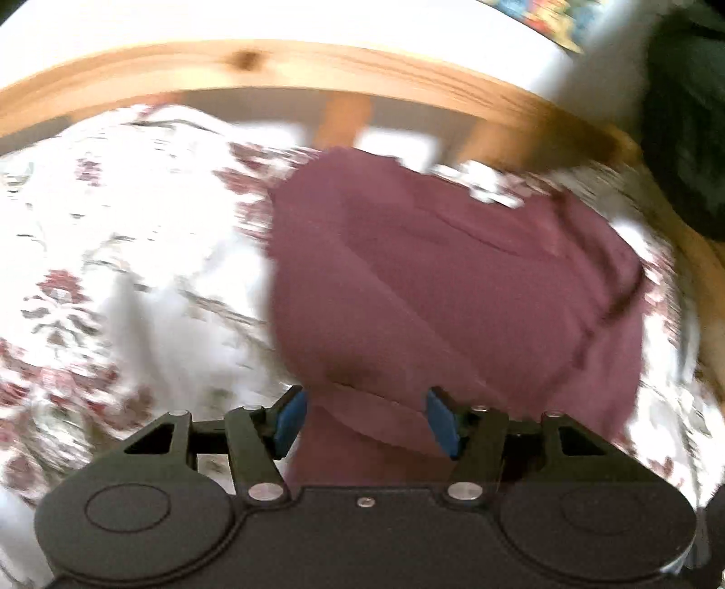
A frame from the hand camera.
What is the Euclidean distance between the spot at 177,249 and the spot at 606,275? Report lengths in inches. approx 17.6 inches
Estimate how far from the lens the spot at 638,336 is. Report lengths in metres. Roughly 0.307 metres from the viewpoint.
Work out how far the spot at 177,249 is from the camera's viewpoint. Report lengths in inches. The spot at 177,249 sits about 9.3 inches away.
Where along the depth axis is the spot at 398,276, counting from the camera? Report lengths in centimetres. About 27.3 centimetres.
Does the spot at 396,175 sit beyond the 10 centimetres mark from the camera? Yes.
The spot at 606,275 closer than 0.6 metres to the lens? Yes.
